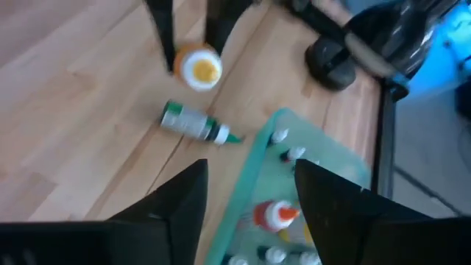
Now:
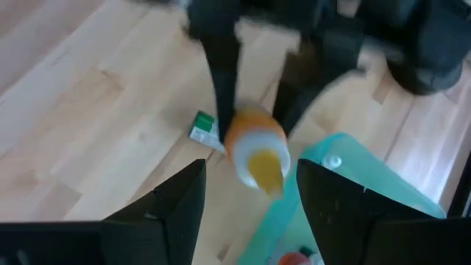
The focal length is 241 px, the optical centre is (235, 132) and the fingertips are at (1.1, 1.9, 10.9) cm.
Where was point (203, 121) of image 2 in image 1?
[173, 105]
